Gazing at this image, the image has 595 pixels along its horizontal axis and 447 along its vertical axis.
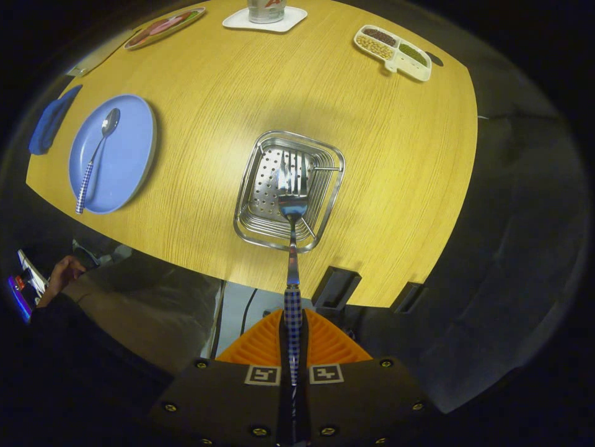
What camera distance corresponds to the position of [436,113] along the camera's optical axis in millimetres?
241

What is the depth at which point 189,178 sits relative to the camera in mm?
235

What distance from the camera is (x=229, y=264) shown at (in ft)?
0.911

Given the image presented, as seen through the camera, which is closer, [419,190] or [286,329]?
[286,329]

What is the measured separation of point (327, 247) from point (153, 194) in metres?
0.266

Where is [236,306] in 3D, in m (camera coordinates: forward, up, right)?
(1.114, -0.581, -0.376)

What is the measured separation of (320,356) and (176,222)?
260 millimetres

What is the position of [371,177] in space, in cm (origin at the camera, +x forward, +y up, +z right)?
(26.4, 7.4, 10.3)

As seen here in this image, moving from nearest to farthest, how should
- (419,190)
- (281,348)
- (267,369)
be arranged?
(267,369) → (281,348) → (419,190)

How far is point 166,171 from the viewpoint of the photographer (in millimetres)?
225

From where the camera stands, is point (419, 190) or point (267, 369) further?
point (419, 190)

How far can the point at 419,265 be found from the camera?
0.321 meters

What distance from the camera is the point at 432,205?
11.39 inches

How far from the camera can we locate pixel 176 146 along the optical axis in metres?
0.218

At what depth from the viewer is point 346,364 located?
6.3 cm

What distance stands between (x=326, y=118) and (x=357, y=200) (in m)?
0.135

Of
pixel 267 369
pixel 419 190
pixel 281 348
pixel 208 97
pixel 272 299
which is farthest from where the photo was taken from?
pixel 272 299

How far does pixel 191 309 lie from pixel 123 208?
27.6cm

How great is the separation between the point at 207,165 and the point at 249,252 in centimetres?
14.8

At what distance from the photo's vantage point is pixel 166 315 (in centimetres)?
28.0

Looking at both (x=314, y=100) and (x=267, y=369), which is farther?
(x=314, y=100)

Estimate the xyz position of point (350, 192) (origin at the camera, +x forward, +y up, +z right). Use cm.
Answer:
(26.7, 4.9, 7.2)

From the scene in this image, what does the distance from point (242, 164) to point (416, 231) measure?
29.3cm
